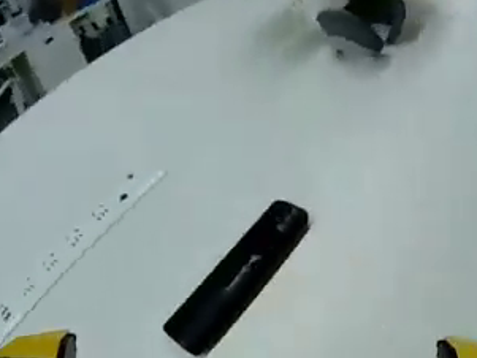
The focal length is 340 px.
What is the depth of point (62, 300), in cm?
27.6
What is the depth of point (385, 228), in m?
0.267
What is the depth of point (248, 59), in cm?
56.5
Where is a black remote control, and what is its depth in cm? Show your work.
Position in the image: (249, 265)
Edge pixels: (221, 259), (258, 292)
Size in pixels = sqrt((258 - 221)**2 + (292 - 259)**2) = 50 px
Physical size ~ 4.0 cm
Depth = focal length * physical size / size in pixels = 340 * 4.0 / 50 = 27.2 cm
